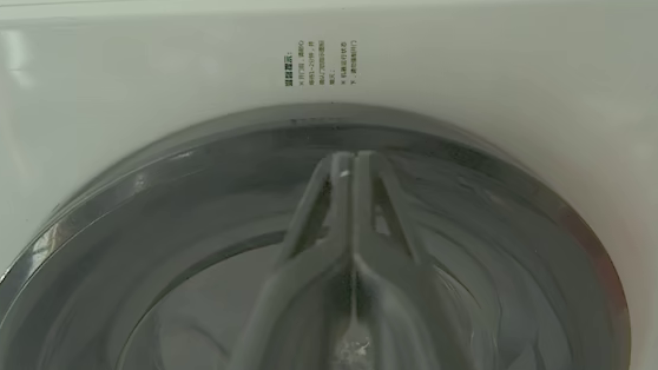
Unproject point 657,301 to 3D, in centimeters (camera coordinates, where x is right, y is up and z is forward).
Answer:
(27.4, -9.7, 46.5)

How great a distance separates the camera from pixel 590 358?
0.443 meters

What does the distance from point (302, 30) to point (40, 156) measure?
0.615ft

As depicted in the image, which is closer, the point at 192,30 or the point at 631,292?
the point at 192,30

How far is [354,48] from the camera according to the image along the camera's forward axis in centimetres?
36.9

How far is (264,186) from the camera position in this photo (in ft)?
1.261

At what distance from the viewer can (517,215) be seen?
15.33 inches

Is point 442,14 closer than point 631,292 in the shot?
Yes

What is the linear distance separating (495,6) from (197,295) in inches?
12.04

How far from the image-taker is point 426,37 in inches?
14.48

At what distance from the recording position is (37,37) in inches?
14.10

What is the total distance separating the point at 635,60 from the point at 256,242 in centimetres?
29.2

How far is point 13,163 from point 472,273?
32.2cm

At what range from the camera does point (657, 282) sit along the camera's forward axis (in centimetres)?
45.7

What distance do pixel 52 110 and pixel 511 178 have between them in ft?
0.974

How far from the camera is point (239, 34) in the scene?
1.189 feet

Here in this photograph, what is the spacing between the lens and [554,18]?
367 millimetres

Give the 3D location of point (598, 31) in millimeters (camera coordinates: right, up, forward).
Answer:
(182, 104, 371)

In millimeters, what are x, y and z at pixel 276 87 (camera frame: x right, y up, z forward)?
(-33, 63, 377)

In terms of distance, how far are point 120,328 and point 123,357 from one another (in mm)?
35
